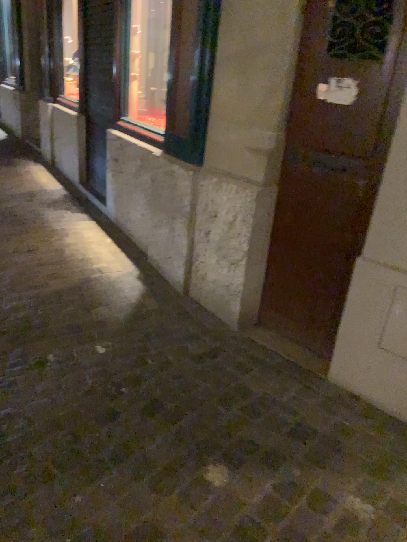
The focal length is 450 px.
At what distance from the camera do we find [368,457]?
170 centimetres

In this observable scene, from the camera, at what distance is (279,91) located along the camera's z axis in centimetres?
205

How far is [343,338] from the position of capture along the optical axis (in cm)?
198

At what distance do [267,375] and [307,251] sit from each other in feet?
2.05

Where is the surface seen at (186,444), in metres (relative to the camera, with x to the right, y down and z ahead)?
(-0.06, 0.68, 1.69)

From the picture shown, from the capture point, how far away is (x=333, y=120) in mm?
1961

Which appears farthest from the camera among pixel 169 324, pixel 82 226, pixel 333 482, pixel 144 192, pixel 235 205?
pixel 82 226

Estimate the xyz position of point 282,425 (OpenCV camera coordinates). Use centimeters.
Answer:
(32, 65, 181)

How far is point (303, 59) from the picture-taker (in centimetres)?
201

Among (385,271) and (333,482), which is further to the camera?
(385,271)

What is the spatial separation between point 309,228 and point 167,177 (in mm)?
1011

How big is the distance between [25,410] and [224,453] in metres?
0.80

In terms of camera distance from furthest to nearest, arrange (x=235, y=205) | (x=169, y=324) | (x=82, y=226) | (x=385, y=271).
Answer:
(x=82, y=226) > (x=169, y=324) > (x=235, y=205) > (x=385, y=271)

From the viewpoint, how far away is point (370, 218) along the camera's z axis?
182 centimetres

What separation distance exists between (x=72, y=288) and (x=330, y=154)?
1.68 m

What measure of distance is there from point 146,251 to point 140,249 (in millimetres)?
112

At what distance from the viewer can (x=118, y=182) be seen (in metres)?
3.69

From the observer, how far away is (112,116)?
3.76 metres

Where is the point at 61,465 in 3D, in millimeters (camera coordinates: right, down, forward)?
(-490, 697, 1562)

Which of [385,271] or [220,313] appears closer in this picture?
[385,271]

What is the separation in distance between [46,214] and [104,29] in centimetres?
163

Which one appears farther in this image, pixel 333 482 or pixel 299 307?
pixel 299 307

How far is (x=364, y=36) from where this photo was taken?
5.87ft
